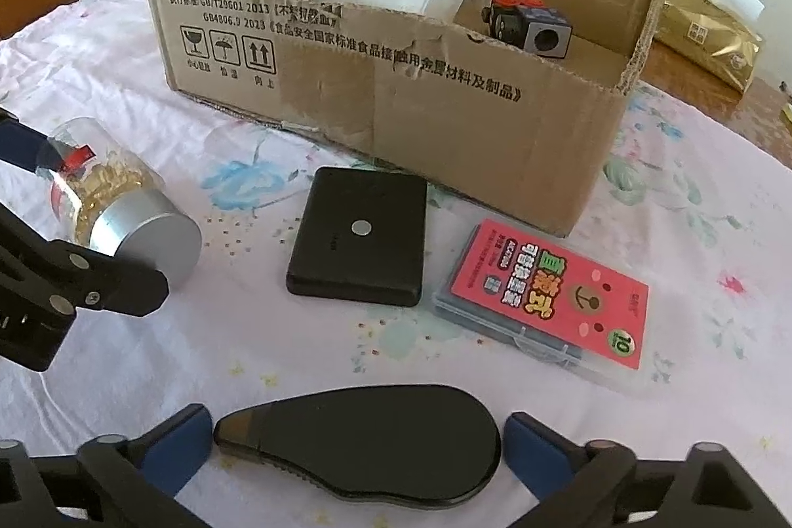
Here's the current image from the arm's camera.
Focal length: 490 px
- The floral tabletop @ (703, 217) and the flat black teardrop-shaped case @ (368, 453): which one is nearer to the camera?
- The flat black teardrop-shaped case.
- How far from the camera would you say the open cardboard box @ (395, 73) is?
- 7.1 in.
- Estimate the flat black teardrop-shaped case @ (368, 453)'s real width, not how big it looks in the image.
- 1.3 in.
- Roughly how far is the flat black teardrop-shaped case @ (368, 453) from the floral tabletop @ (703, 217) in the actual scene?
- 8.9 in.
